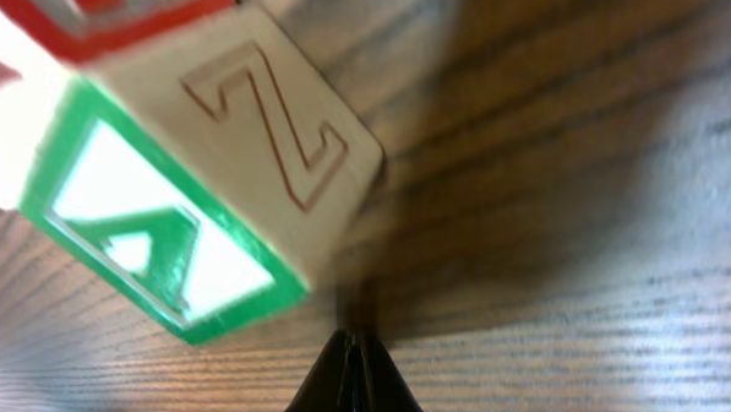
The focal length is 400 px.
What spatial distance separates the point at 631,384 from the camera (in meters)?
0.080

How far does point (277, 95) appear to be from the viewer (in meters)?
0.050

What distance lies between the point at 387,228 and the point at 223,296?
0.034 meters

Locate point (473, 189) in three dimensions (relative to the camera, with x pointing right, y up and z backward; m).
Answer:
(0.017, 0.003, -0.064)

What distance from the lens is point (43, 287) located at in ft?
0.435

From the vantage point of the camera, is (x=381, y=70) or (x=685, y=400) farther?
(x=685, y=400)

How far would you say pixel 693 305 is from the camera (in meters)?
0.065

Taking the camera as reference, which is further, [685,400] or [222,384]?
[222,384]

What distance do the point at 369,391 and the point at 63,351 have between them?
0.167m

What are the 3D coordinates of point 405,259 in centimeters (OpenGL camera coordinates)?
(0.8, -1.0, -7.7)

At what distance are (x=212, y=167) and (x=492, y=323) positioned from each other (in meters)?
0.064

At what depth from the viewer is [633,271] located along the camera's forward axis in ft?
0.212

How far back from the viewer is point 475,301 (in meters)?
0.078

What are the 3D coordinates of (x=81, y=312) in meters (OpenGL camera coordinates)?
(-0.100, -0.037, -0.135)

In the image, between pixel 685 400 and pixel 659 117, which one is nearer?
pixel 659 117

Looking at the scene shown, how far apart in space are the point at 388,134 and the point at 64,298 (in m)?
0.136

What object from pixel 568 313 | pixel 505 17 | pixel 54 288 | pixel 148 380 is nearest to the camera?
pixel 505 17

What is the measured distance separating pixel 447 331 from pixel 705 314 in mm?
44

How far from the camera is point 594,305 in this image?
0.071 meters

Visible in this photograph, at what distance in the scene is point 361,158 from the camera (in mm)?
60

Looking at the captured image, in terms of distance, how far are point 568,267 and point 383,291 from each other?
0.035 m

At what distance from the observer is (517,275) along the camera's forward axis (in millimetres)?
72

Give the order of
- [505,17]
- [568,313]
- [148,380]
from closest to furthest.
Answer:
[505,17]
[568,313]
[148,380]
